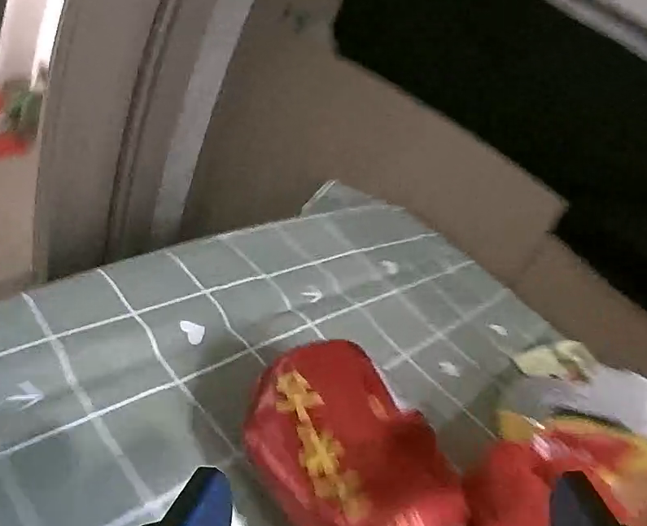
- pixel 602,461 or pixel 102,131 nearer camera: pixel 602,461
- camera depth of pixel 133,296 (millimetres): 266
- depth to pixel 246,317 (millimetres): 292
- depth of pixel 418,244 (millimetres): 472
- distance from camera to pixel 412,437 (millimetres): 195
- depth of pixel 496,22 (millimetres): 438
